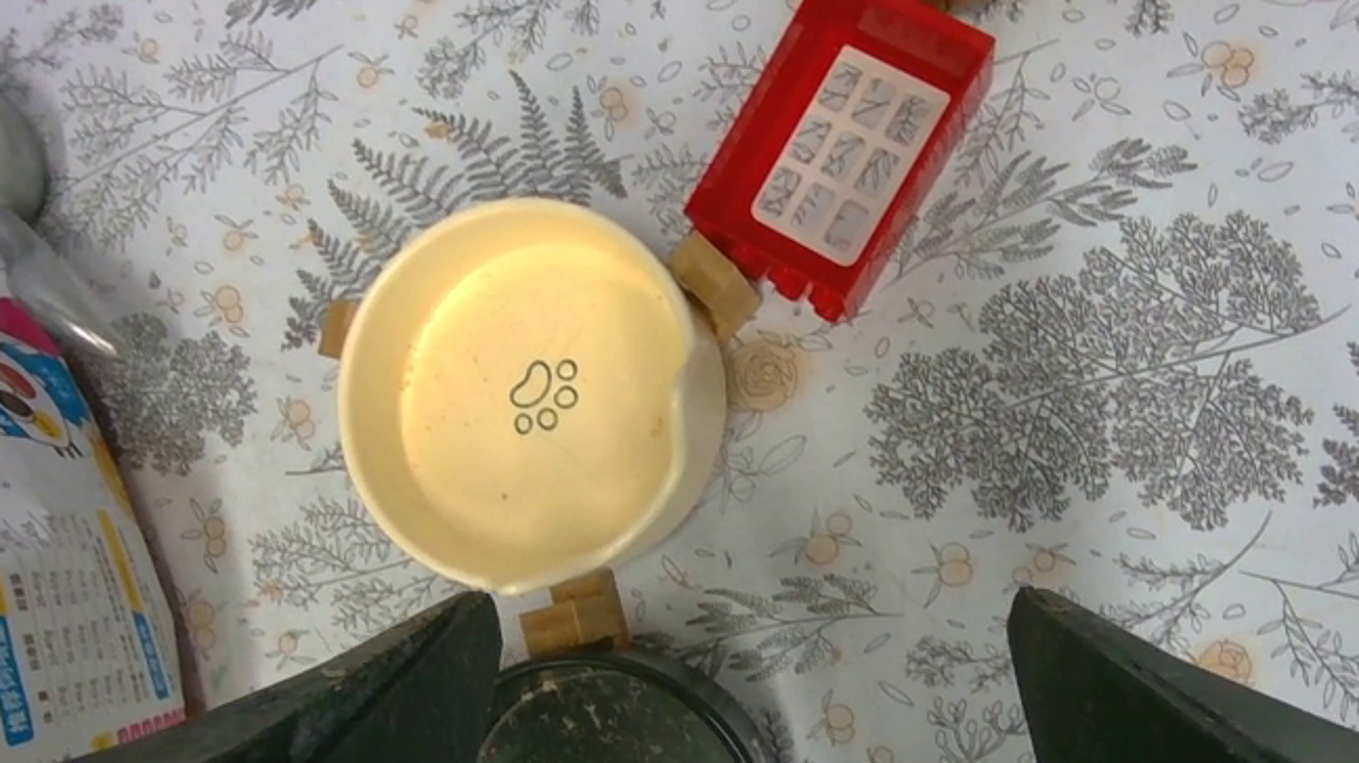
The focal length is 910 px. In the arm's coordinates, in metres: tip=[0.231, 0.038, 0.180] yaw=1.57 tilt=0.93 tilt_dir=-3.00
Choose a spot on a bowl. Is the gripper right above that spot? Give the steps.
Bowl: at (529, 397)
Where the gripper would land: (857, 572)
Error right in the image ≈ -0.112 m
Error up in the image ≈ 0.064 m
Image right, in the arm's axes = (cos(yaw), sin(yaw)) = (cos(1.57), sin(1.57)) = (0.001, 1.000)
Image up, in the arm's axes = (-sin(yaw), cos(yaw)) = (-1.000, 0.001)
Move = error right · image right + error up · image up = -0.112 · (0.001, 1.000) + 0.064 · (-1.000, 0.001) = (-0.064, -0.112) m
Target = tip + move = (0.231, 0.038) + (-0.064, -0.112) = (0.167, -0.074) m
Length of the move = √((-0.064)² + (-0.112)²) = 0.129 m
Lined up (within 0.02 m)? 0.129 ≥ 0.02, so no
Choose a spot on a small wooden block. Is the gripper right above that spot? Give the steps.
Small wooden block: at (701, 269)
Where the gripper would land: (857, 572)
Error right in the image ≈ -0.043 m
Error up in the image ≈ 0.099 m
Image right, in the arm's axes = (cos(yaw), sin(yaw)) = (cos(1.57), sin(1.57)) = (0.001, 1.000)
Image up, in the arm's axes = (-sin(yaw), cos(yaw)) = (-1.000, 0.001)
Move = error right · image right + error up · image up = -0.043 · (0.001, 1.000) + 0.099 · (-1.000, 0.001) = (-0.099, -0.043) m
Target = tip + move = (0.231, 0.038) + (-0.099, -0.043) = (0.132, -0.005) m
Length of the move = √((-0.099)² + (-0.043)²) = 0.108 m
Lined up (within 0.02 m)? 0.108 ≥ 0.02, so no
